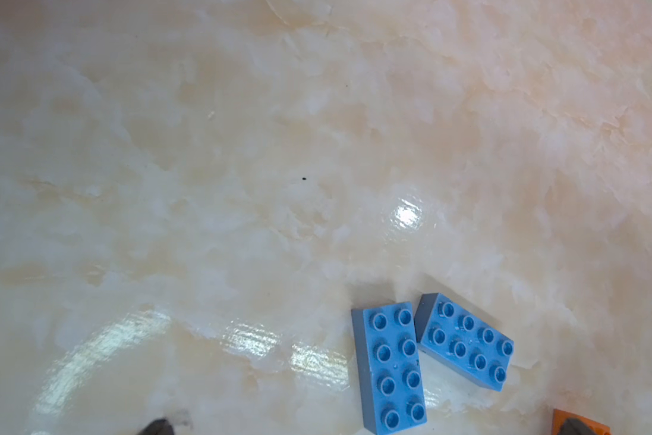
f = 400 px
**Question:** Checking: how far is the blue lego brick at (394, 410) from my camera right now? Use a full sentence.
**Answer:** In camera coordinates, the blue lego brick at (394, 410) has a depth of 21.8 centimetres.

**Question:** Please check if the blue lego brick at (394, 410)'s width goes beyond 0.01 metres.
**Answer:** Yep.

